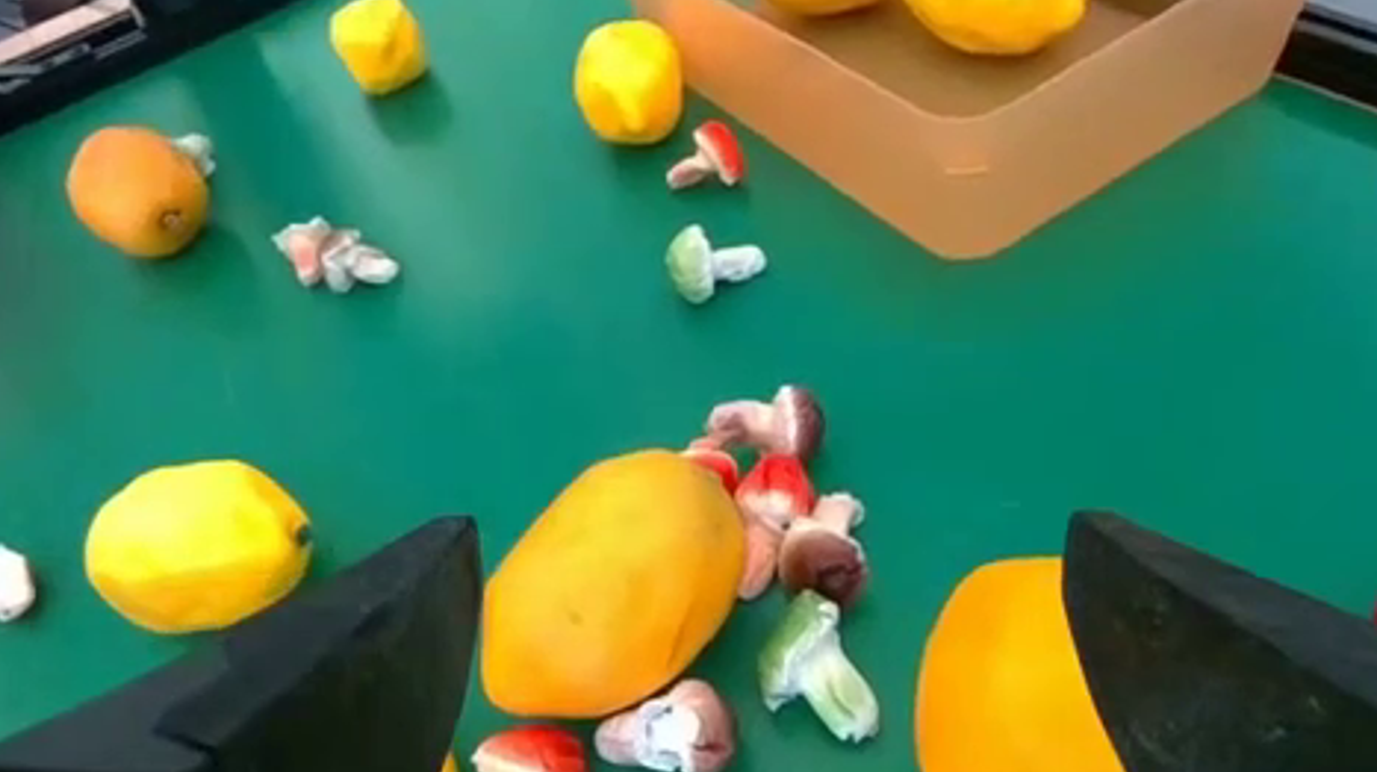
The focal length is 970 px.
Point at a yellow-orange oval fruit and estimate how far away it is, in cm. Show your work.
Location: (608, 605)
Edge pixels: (504, 712), (715, 478)
Size in the image = √((715 - 504)² + (712 - 478)²) = 315 px
Actual size ≈ 7.9 cm
Distance from the camera = focal length × actual size / size in the image = 970 × 7.9 / 315 = 24.3 cm
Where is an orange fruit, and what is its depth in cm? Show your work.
Location: (137, 181)
Edge pixels: (113, 242), (165, 137)
Size in the image = √((165 - 113)² + (242 - 137)²) = 117 px
Actual size ≈ 5.6 cm
Distance from the camera = focal length × actual size / size in the image = 970 × 5.6 / 117 = 46.4 cm
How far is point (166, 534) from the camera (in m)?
0.284
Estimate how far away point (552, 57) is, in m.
0.529
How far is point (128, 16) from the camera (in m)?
0.678
